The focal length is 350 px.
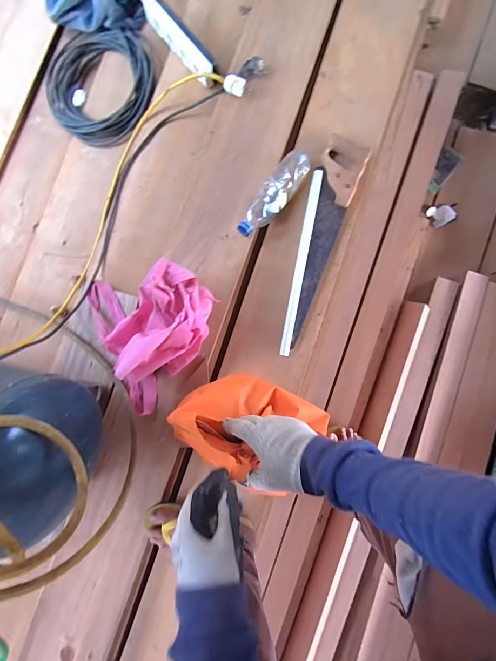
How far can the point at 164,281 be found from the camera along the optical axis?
72.1cm

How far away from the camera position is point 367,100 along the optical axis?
0.820 m

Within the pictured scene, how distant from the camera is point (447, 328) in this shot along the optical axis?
41.29 inches

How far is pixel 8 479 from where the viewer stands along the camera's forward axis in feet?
1.720

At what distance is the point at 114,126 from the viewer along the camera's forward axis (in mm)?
902

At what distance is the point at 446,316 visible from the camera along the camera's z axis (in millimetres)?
1048

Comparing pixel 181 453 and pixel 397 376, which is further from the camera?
pixel 397 376

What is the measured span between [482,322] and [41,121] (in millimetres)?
1383

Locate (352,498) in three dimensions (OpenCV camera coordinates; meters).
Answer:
(0.126, 0.205, 0.421)

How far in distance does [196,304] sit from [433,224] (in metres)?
0.864

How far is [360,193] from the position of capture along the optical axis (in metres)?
0.803

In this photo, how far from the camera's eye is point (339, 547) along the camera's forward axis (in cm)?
103.6

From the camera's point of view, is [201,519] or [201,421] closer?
[201,519]

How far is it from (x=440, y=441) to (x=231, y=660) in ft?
2.995

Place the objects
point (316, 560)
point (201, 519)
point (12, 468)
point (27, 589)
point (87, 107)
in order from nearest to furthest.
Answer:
point (201, 519), point (27, 589), point (12, 468), point (87, 107), point (316, 560)

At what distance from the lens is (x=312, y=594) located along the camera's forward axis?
3.376 feet

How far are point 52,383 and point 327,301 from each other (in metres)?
0.575

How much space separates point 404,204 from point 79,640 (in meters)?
1.410

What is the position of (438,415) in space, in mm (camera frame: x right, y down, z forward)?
(570, 252, 1033)

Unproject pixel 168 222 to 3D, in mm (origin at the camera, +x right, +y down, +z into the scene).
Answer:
(-192, -261, 838)

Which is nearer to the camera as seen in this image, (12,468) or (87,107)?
(12,468)

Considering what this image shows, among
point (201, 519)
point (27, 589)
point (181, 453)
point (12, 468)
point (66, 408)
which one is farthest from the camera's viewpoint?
point (181, 453)

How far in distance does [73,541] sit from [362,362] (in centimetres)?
85.9
